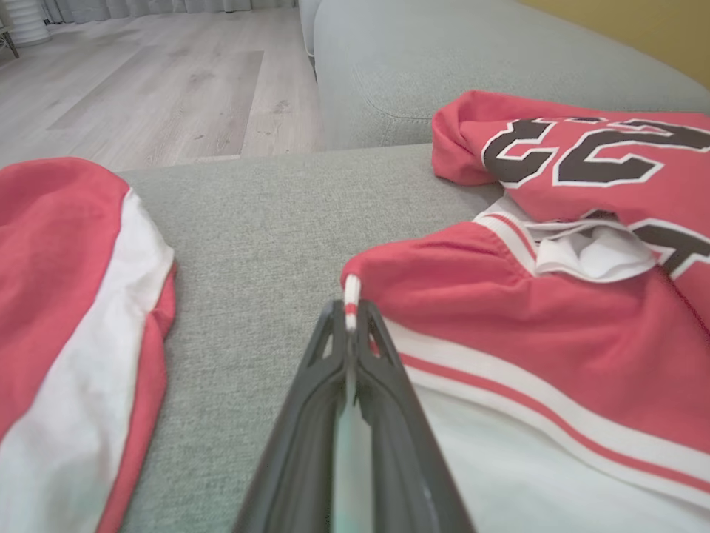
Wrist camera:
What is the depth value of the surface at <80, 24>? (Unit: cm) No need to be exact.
approximately 263 cm
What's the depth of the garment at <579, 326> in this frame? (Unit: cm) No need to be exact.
approximately 12 cm
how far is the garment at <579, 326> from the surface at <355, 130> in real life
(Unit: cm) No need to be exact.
approximately 44 cm
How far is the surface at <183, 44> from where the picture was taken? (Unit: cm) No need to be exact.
approximately 209 cm
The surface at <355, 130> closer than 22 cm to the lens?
no
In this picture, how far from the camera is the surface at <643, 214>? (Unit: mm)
approximately 125 mm
